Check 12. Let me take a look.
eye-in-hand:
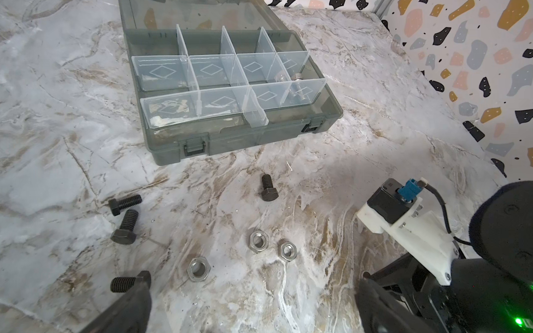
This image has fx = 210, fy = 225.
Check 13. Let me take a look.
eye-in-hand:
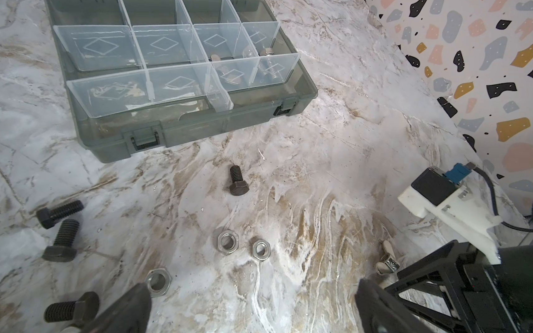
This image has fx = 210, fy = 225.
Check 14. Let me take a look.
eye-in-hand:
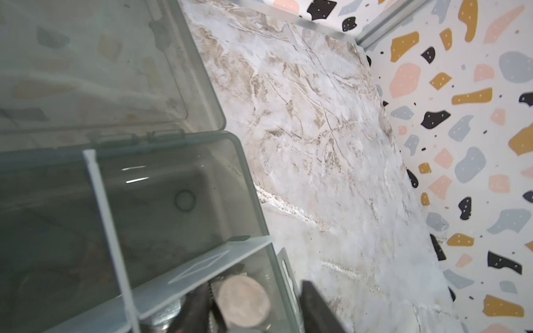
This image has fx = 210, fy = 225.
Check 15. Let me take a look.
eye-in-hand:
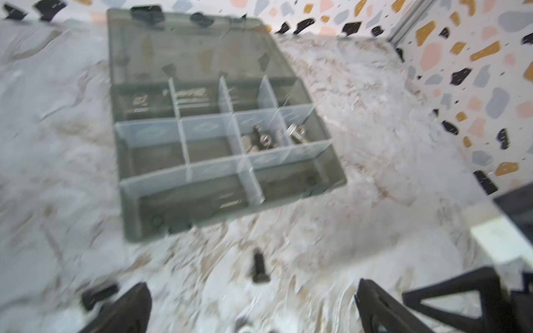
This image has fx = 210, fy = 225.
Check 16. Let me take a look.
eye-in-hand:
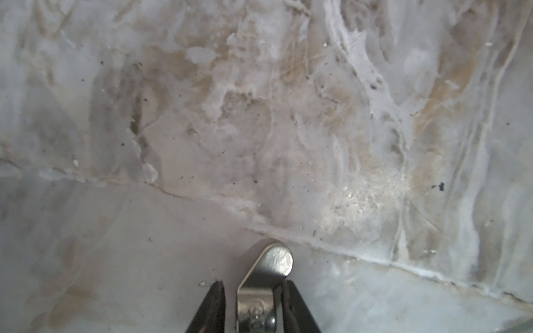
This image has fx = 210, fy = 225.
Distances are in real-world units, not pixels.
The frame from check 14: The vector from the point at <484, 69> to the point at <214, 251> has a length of 49.9 centimetres.
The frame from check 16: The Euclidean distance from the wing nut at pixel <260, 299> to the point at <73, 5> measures 14.3 centimetres.
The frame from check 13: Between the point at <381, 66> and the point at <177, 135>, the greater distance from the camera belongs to the point at <381, 66>.
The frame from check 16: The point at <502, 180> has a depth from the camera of 9.7 centimetres.
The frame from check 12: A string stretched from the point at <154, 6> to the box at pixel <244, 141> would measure 34.2 centimetres.
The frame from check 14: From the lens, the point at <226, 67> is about 20.2 centimetres away.
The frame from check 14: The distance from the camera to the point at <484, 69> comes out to 37.3 centimetres.
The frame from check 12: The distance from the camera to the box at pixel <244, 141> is 30.0 centimetres.
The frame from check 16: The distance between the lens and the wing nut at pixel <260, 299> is 8.9 centimetres.
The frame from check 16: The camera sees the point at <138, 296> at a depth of 9.9 centimetres.
